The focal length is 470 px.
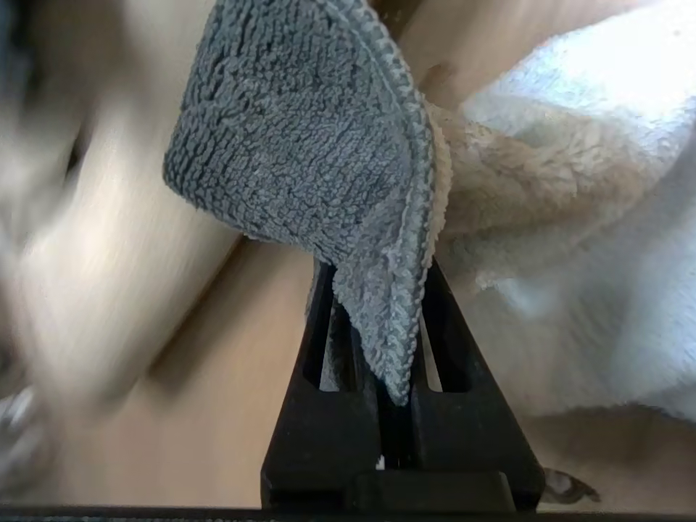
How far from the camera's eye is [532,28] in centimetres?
19.6

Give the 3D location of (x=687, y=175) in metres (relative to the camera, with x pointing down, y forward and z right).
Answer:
(-0.026, 0.144, 0.104)

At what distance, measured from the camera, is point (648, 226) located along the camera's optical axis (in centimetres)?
14.7

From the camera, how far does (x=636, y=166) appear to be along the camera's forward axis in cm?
13.7

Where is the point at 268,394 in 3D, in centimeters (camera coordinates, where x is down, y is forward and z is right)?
(10.6, 36.8, -6.4)

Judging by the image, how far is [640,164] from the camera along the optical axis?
0.450 feet

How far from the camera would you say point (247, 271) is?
1.130 feet

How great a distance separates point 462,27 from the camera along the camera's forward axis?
0.212 meters

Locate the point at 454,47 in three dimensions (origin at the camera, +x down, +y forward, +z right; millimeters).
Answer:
(-98, 215, 49)

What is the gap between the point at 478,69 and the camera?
0.210m

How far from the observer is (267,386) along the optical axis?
0.367 metres

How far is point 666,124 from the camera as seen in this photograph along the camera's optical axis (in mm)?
137
